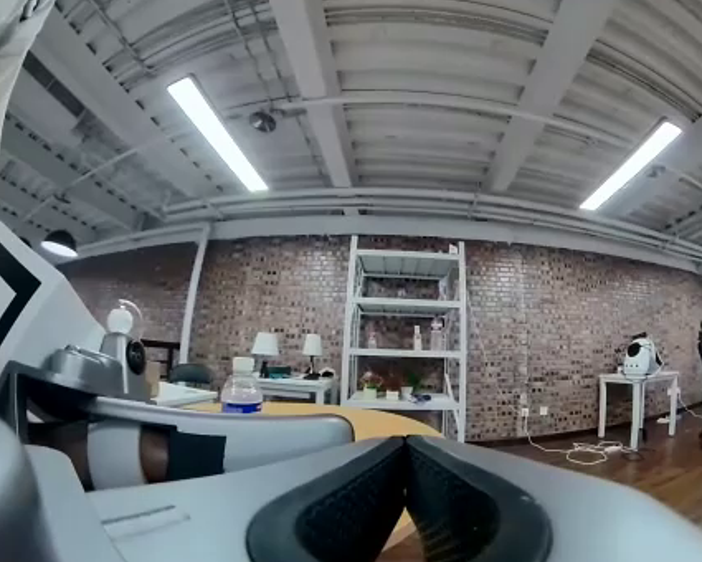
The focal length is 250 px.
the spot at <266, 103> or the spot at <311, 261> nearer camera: the spot at <266, 103>
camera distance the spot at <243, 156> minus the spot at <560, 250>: -0.58 m
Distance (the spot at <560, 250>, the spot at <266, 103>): 3.65 m
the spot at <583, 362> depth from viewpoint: 2.01 m
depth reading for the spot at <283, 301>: 2.93 m
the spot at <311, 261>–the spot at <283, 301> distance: 0.57 m
